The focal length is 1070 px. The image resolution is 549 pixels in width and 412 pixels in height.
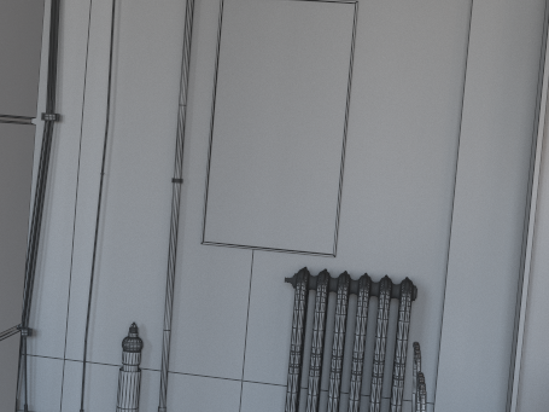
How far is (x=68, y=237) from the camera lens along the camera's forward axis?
5806 mm

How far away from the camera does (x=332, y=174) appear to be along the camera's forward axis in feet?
18.5

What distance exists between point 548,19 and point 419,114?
3.12ft

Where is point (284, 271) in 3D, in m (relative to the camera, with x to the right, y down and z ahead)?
(0.05, 0.35, 5.69)

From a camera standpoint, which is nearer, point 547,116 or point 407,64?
point 547,116

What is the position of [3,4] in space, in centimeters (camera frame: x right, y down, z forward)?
(-95, -71, 370)

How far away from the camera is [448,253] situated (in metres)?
5.45

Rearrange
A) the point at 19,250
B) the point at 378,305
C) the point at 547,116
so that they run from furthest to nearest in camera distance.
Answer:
1. the point at 378,305
2. the point at 547,116
3. the point at 19,250

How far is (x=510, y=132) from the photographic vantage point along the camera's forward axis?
17.6ft

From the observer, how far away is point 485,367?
17.8ft

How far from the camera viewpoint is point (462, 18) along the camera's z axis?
5.53 m

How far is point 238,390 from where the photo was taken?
5.75 meters

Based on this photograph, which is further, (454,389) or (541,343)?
(454,389)

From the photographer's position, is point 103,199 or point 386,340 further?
point 103,199

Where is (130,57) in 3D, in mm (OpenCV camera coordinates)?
(-773, -799, 5717)

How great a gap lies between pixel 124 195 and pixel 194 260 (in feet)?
1.70

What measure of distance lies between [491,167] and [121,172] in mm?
1938

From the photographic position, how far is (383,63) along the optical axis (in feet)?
18.3

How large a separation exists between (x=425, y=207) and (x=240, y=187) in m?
0.97

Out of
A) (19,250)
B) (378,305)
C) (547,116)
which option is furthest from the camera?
(378,305)

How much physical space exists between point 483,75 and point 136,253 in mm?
2030

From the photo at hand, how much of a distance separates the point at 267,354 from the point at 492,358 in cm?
116

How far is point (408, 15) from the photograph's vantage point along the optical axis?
18.2ft
